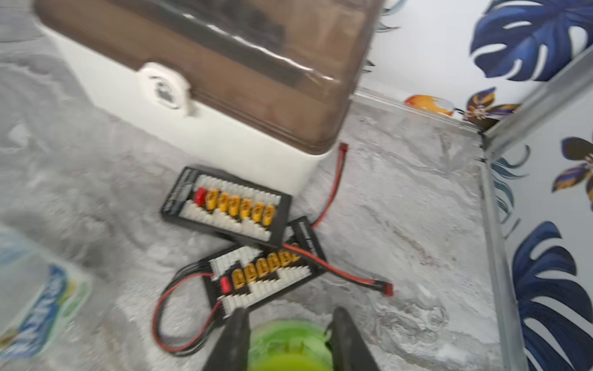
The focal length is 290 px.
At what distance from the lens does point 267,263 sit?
13.42 inches

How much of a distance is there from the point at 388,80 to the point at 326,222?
282 millimetres

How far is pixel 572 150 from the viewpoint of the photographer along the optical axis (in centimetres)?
40.9

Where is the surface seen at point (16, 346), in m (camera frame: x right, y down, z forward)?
(-0.179, 0.095, 0.194)

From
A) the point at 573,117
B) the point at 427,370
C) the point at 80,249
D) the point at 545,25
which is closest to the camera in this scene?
the point at 80,249

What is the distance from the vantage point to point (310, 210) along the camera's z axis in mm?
400

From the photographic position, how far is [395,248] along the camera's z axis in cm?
40.2

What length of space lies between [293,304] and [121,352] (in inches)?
6.91

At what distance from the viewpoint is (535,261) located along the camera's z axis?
428 mm

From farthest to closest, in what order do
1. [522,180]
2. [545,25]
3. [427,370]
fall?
[522,180] → [545,25] → [427,370]

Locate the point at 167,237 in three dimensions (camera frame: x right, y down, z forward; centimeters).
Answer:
(-15.0, 5.4, 34.7)

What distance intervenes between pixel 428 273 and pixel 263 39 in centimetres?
34.0

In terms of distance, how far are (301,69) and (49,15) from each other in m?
0.259

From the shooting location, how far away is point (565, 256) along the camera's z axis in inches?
15.14

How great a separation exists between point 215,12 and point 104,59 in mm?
141

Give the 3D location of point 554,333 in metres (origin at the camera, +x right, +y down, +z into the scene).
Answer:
(0.313, 0.165, 0.377)

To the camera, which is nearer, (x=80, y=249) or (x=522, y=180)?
(x=80, y=249)

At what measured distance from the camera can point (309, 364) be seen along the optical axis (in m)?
0.077

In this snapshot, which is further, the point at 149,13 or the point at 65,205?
the point at 65,205

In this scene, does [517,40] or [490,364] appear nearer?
[490,364]

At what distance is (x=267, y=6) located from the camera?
230mm

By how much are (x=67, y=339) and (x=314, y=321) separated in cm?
24.6

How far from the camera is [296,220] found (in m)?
0.373
